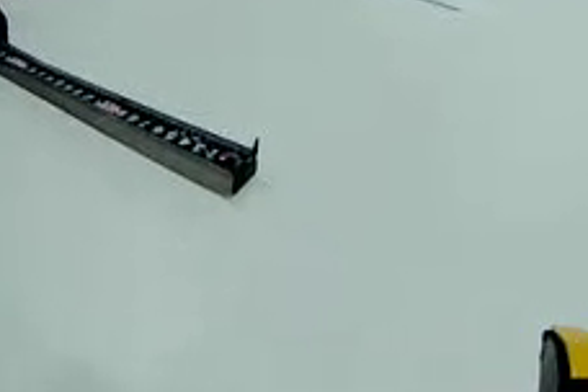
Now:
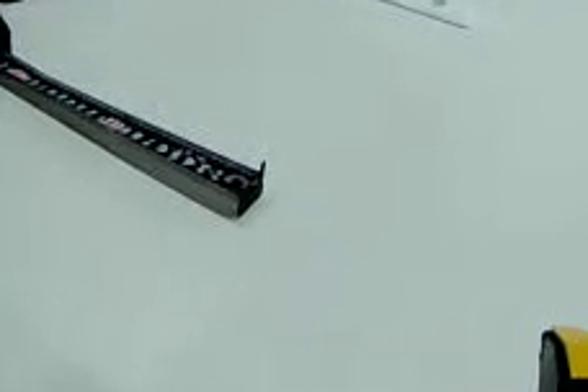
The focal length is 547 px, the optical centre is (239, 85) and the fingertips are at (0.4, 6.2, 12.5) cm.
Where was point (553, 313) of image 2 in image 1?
[547, 298]
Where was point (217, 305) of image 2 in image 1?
[214, 285]
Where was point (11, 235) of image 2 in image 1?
[10, 219]
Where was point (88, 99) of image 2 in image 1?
[85, 84]
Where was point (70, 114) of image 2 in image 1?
[68, 100]
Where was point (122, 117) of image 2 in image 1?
[118, 100]
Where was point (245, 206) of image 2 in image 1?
[240, 183]
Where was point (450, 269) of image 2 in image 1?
[443, 249]
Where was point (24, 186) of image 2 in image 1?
[22, 171]
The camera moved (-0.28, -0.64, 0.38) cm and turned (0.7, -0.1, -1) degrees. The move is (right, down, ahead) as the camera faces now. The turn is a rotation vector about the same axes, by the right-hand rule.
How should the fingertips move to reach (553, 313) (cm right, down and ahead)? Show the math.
Match in image 1: (547, 298)
Lens distortion: too large to triangulate
Depth by eye ~ 23.4 cm
Right of the camera ~ 16.4 cm
Down from the camera ~ 11.9 cm
From the fingertips = (right, down, depth) - fingertips = (16.4, 11.9, 23.4) - (0.4, 6.2, 12.5) = (16.0, 5.7, 10.9) cm
Between the fingers? no
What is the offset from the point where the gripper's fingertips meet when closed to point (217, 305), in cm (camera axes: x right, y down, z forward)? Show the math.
Match in image 1: (214, 285)
Lens distortion: too large to triangulate
Depth by eye ~ 24.2 cm
Right of the camera ~ -1.0 cm
Down from the camera ~ 10.3 cm
From the fingertips = (right, down, depth) - fingertips = (-1.0, 10.3, 24.2) - (0.4, 6.2, 12.5) = (-1.4, 4.1, 11.7) cm
Between the fingers? no
